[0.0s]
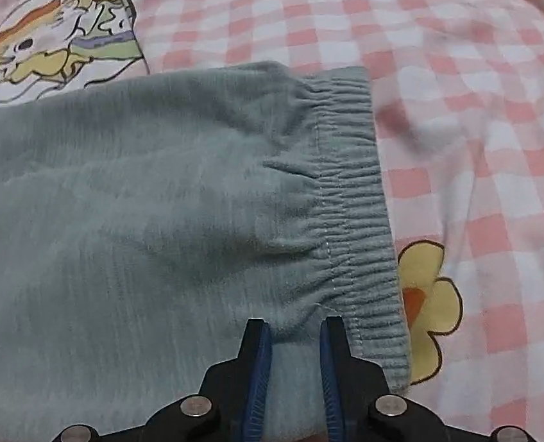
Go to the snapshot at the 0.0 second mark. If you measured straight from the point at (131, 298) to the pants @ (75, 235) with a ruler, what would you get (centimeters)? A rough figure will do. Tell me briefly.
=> It comes to 4 centimeters.
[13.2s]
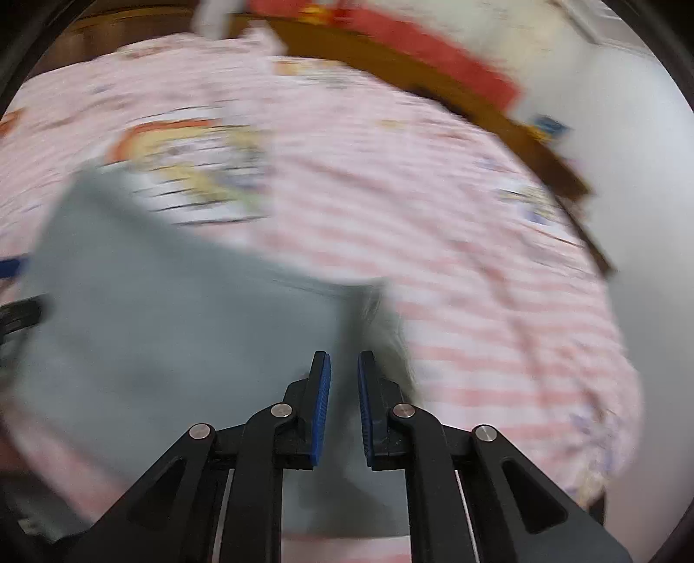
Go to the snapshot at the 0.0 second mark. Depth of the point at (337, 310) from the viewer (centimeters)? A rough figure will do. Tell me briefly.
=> It's roughly 12 centimeters from the lens.
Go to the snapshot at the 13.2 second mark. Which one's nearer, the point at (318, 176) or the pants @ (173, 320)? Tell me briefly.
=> It's the pants @ (173, 320).
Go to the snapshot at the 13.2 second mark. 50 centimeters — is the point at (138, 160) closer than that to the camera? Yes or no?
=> Yes.
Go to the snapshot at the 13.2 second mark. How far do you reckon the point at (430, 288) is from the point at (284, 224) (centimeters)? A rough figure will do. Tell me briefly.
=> Straight line: 14 centimeters.
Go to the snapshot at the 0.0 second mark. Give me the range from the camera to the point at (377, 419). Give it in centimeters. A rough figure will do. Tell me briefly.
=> Estimated at 7 centimeters.
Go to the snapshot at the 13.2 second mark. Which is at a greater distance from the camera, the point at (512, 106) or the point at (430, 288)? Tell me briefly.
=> Probably the point at (512, 106).
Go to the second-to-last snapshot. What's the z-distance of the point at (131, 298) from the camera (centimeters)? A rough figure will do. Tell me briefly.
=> It's 13 centimeters away.
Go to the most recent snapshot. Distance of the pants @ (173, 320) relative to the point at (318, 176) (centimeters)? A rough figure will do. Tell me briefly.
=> roughly 23 centimeters
